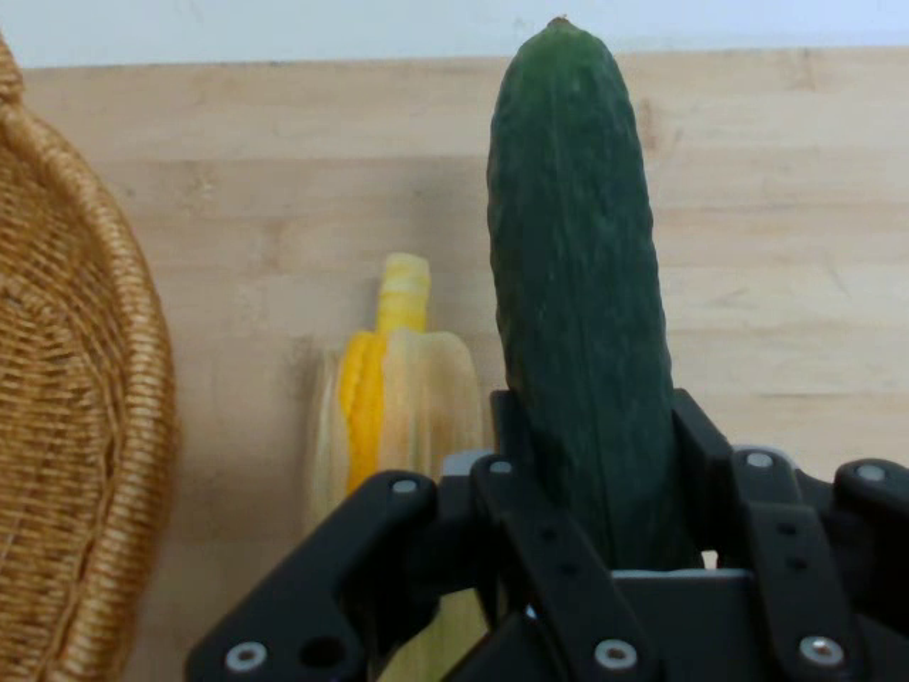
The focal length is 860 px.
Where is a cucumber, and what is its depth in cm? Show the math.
Pixel: (573, 256)
Endpoints: (498, 310), (660, 287)
Apparent span = √((660 − 498)² + (310 − 287)²) = 164 px
Real span ≈ 3.3 cm
Depth = focal length × real span ÷ apparent span = 860 × 3.3 ÷ 164 = 17.3 cm
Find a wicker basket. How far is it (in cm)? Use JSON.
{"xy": [87, 375], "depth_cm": 30.1}
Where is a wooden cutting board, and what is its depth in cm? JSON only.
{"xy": [270, 181], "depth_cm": 33.1}
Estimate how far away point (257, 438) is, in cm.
29.7
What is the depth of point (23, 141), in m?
0.255
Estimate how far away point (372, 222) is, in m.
0.324
